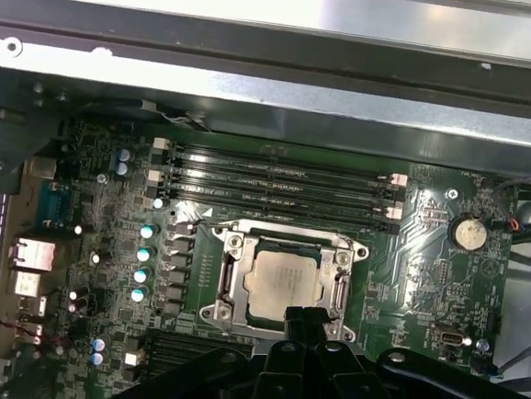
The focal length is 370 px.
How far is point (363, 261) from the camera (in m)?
0.240
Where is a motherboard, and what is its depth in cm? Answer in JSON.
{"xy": [202, 231], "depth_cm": 24.2}
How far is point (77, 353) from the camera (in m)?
0.243
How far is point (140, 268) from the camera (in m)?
0.238
